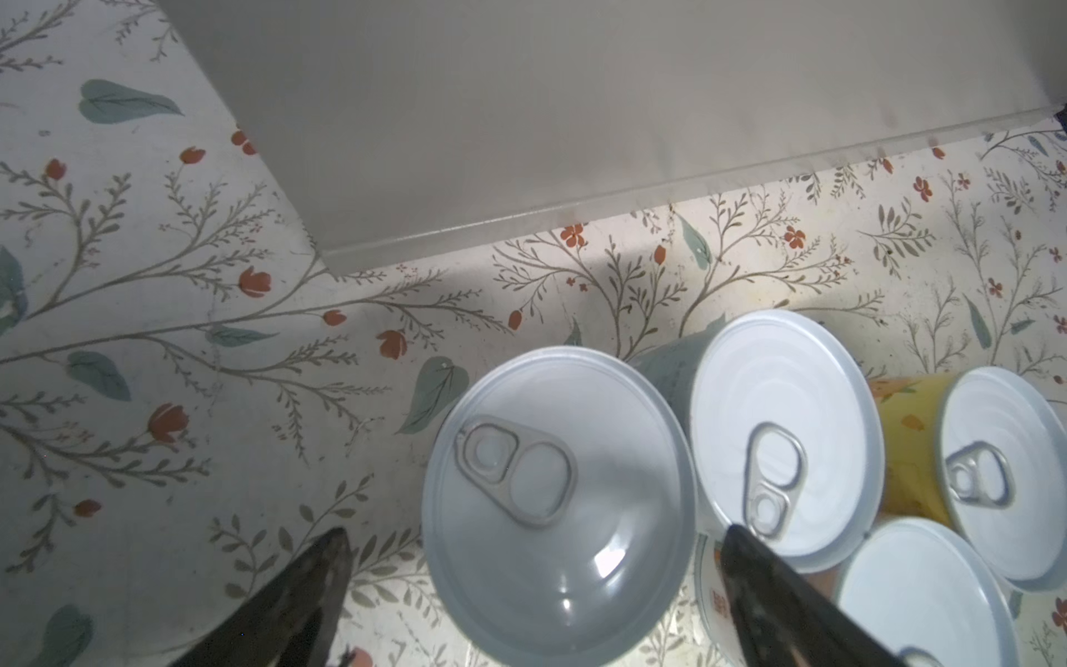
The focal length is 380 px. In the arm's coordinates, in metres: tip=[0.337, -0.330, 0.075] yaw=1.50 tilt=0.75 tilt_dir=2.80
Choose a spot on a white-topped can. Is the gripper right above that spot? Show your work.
White-topped can: at (917, 591)
Spot straight below the gripper: (531, 550)
Offset right in the picture ≈ 0.128 m
Offset up in the picture ≈ -0.020 m
Picture right, in the arm's axes = (cos(yaw), sin(yaw)) = (cos(1.50), sin(1.50)) = (0.071, 0.997)
Picture up, in the arm's axes = (-sin(yaw), cos(yaw)) = (-0.997, 0.071)
Move = offset right × picture right + offset up × picture up = 0.128 × (0.071, 0.997) + (-0.020) × (-0.997, 0.071) = (0.029, 0.126) m
New position = tip + move = (0.337, -0.330) + (0.029, 0.126) = (0.366, -0.204) m
Length of the move = √(0.029² + 0.126²) = 0.129 m
Lined up (within 0.02 m)? 0.129 ≥ 0.02, so no
